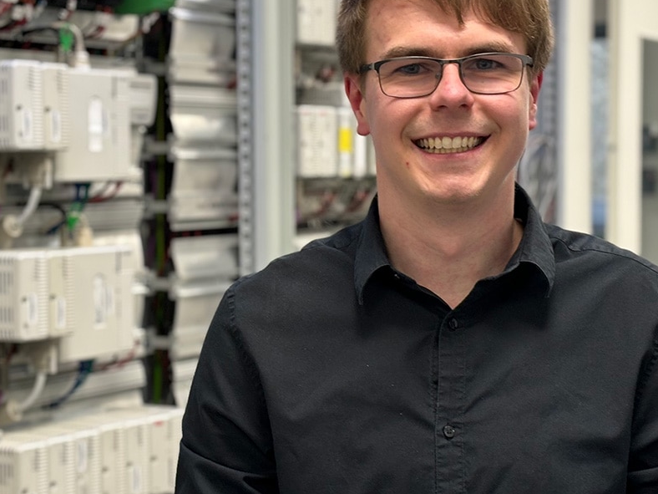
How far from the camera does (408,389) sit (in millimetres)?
1497

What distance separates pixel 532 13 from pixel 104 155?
1372mm

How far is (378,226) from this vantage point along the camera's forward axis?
1.58m

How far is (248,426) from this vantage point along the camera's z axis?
4.93 ft

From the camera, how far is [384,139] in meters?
1.49

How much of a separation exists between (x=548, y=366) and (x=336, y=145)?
5.96ft

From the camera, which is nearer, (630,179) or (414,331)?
(414,331)

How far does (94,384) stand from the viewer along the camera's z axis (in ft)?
9.54

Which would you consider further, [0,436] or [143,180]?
[143,180]

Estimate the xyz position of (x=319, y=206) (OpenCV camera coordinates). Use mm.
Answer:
(-25, -104, 3461)

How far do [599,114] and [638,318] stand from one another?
2878mm

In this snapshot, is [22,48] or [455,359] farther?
[22,48]

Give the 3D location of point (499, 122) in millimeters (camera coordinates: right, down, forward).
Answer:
(182, -133, 1465)

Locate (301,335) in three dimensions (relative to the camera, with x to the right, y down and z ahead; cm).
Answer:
(-3, 10, 154)

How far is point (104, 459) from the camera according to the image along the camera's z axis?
8.70 feet

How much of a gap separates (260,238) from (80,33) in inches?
23.1

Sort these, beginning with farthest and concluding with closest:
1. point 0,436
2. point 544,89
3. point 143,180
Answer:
point 544,89
point 143,180
point 0,436

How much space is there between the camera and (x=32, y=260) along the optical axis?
249cm

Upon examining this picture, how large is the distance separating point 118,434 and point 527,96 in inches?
56.6

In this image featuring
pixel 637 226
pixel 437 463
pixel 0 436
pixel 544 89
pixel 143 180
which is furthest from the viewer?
pixel 637 226

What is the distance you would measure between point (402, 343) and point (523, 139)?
261mm

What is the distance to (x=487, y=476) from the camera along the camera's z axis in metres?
1.46

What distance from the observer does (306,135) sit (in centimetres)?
314
